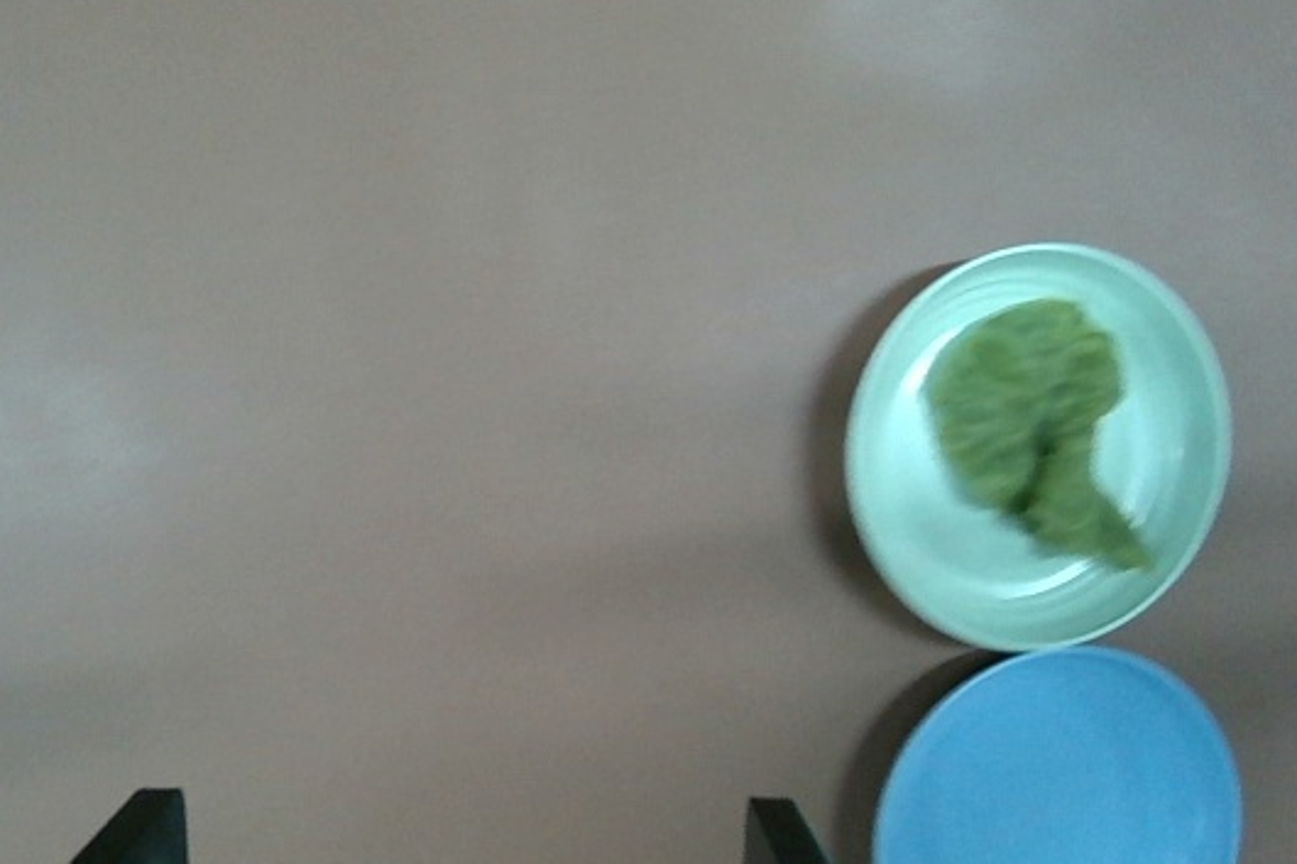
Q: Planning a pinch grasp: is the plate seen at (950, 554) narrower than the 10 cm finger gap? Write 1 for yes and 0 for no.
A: 0
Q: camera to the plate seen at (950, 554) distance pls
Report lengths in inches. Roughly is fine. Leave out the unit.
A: 19
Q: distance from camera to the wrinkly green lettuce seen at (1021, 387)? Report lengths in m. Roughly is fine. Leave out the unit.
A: 0.47
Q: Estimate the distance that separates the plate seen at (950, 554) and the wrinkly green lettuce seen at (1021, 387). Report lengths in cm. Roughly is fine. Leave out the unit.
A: 9
